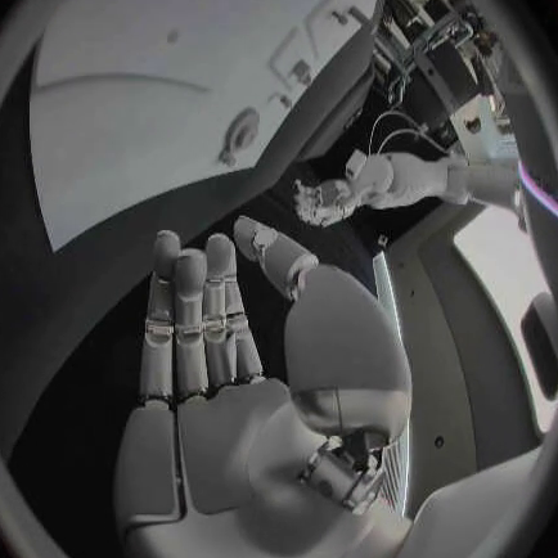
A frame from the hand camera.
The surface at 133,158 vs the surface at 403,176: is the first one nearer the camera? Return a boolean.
True
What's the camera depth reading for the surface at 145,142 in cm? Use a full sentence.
Seen from the camera, the surface at 145,142 lies at a depth of 10.1 cm.
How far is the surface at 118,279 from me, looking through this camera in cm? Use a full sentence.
From where the picture was taken, the surface at 118,279 is about 19.1 cm away.
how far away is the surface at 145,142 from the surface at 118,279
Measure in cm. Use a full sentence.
Between the surface at 118,279 and the surface at 145,142, the distance is 18.3 cm.
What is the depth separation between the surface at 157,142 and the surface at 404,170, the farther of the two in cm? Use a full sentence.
The depth of the surface at 404,170 exceeds that of the surface at 157,142 by 20.4 cm.
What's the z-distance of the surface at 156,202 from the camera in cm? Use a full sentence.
The surface at 156,202 lies at roughly 17.1 cm from the camera.
